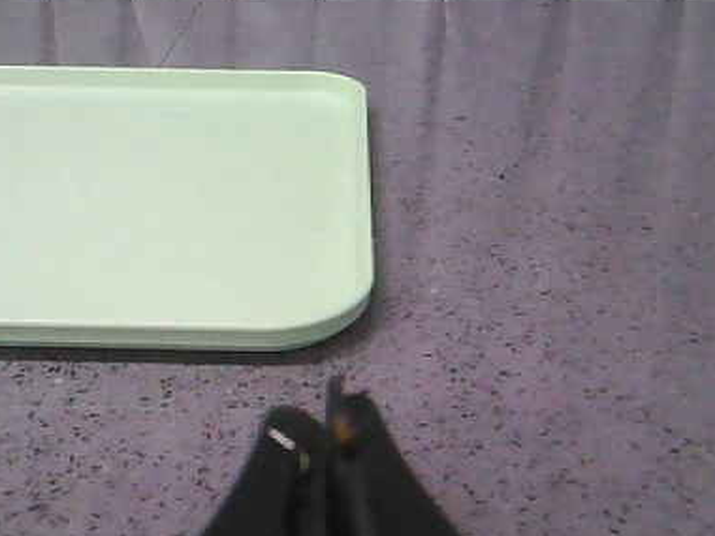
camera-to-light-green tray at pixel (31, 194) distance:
38.1 cm
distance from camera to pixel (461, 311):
31.2 cm
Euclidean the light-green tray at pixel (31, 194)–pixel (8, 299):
8.6 cm
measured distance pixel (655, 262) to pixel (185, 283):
17.0 cm
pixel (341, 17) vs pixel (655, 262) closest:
Pixel (655, 262)
